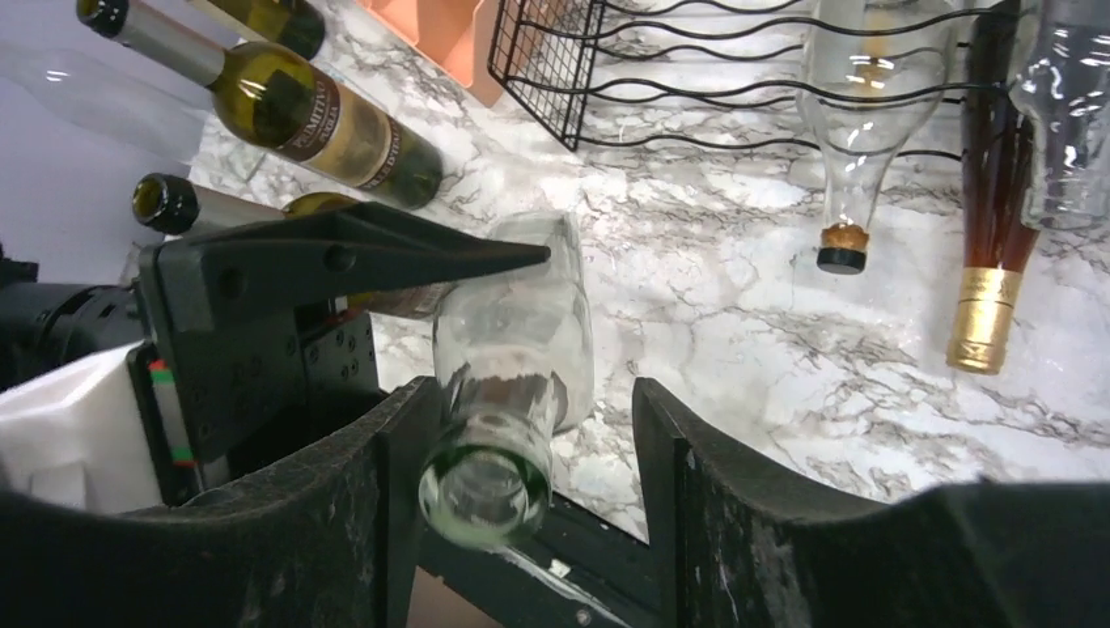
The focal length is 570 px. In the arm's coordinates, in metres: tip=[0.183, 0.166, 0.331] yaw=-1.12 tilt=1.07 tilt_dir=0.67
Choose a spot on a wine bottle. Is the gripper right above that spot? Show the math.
Wine bottle: at (513, 327)
Where the gripper would land: (546, 390)
Offset right in the picture ~ -0.018 m
Offset up in the picture ~ 0.020 m
Picture right, in the arm's axes = (cos(yaw), sin(yaw)) = (cos(-1.12), sin(-1.12)) = (0.436, -0.900)
Picture up, in the arm's axes = (-sin(yaw), cos(yaw)) = (0.900, 0.436)
Move = offset right * picture right + offset up * picture up = -0.018 * (0.436, -0.900) + 0.020 * (0.900, 0.436) = (0.010, 0.025) m
Target = tip + move = (0.183, 0.166) + (0.010, 0.025) = (0.193, 0.191) m
Distance to move = sqrt(0.010**2 + 0.025**2) = 0.027 m
Lined up (within 0.02 m)? 0.027 >= 0.02, so no
